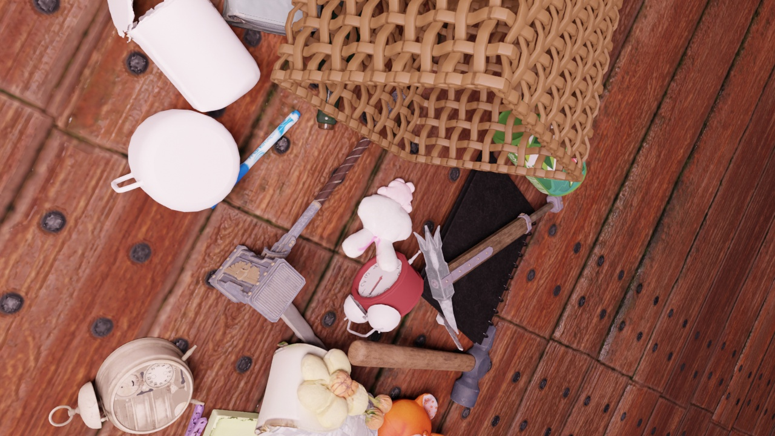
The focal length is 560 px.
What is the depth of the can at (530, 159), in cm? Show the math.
Opposite edges: (495, 132), (577, 188)
True span across the view ≈ 14.4 cm
Span in pixels = √((577 - 495)² + (188 - 132)²) = 99 px
Distance = focal length · true span / span in pixels = 560 · 14.4 / 99 = 81.5 cm
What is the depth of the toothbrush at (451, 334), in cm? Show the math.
Opposite edges: (437, 314), (463, 349)
True span across the view ≈ 5.7 cm
Span in pixels = √((463 - 437)² + (349 - 314)²) = 44 px
Distance = focal length · true span / span in pixels = 560 · 5.7 / 44 = 72.5 cm
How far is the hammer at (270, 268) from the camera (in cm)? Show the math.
Opposite edges: (370, 140), (223, 295)
True span across the view ≈ 24.2 cm
Span in pixels = √((370 - 223)² + (295 - 140)²) = 214 px
Distance = focal length · true span / span in pixels = 560 · 24.2 / 214 = 63.3 cm
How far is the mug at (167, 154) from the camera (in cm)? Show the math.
Opposite edges: (129, 142), (237, 177)
True span across the view ≈ 10.8 cm
Span in pixels = √((237 - 129)² + (177 - 142)²) = 114 px
Distance = focal length · true span / span in pixels = 560 · 10.8 / 114 = 53.1 cm
